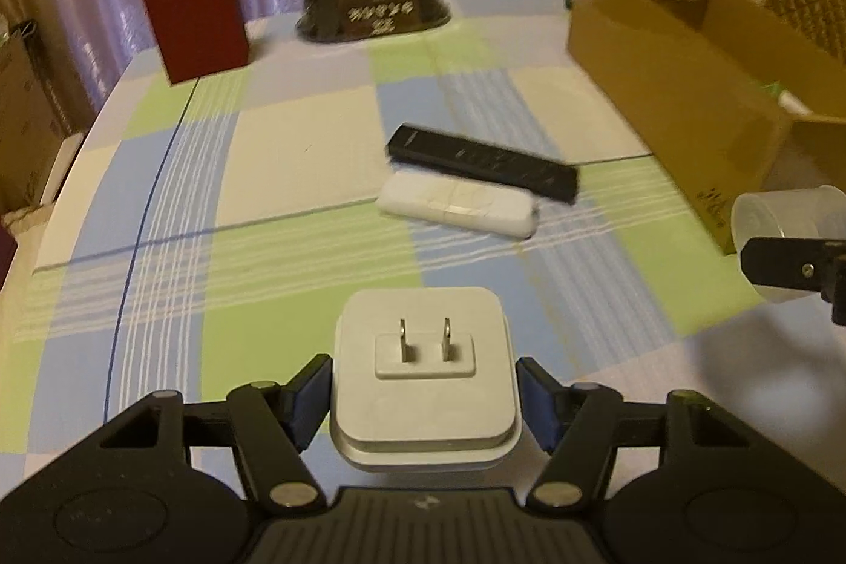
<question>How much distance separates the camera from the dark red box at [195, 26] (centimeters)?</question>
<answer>Roughly 42.6 cm</answer>
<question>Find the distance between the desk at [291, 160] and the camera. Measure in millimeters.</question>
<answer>Roughly 369 mm</answer>
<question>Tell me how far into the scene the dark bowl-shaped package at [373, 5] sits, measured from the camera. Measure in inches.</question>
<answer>Roughly 19.6 in</answer>
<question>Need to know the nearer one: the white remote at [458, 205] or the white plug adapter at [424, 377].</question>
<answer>The white plug adapter</answer>
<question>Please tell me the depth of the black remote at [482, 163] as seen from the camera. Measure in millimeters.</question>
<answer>Roughly 339 mm</answer>
